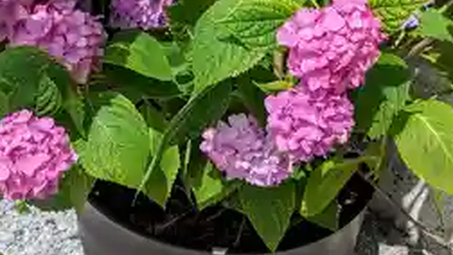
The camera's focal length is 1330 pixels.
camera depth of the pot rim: 1.64 m.
